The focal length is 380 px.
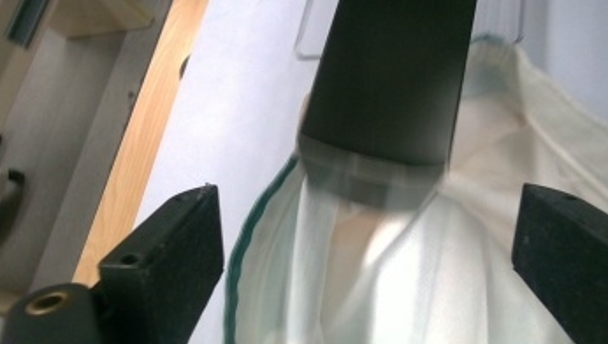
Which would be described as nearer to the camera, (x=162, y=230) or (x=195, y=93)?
(x=162, y=230)

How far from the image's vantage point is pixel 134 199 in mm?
451

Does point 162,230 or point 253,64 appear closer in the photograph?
point 162,230

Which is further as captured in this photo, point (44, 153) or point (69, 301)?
point (44, 153)

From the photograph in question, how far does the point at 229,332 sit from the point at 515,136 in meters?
0.201

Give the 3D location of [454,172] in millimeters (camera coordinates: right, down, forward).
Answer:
(94, 1, 233)

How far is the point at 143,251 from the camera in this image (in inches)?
2.76

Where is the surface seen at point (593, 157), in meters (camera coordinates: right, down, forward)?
(0.150, -0.008, 0.187)

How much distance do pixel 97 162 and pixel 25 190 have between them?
39.6cm

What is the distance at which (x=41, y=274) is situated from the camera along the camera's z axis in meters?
1.375

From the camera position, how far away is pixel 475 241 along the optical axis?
25.8 centimetres

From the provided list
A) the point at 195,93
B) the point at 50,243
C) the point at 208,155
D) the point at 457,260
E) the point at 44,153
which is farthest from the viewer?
the point at 44,153

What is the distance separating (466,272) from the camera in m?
0.254

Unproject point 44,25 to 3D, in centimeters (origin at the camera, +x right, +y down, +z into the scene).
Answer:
(-82.7, -46.9, 128.2)

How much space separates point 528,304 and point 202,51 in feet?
1.352

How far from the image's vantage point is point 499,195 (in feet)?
0.715

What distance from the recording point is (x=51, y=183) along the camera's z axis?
152.3cm

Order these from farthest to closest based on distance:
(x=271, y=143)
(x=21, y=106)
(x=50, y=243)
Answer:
(x=21, y=106)
(x=50, y=243)
(x=271, y=143)

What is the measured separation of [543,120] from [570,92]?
98 millimetres

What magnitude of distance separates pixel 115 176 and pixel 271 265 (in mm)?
321

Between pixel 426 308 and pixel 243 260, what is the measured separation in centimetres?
13.3

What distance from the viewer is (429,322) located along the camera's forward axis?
0.255 m

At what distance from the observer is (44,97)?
5.764 feet
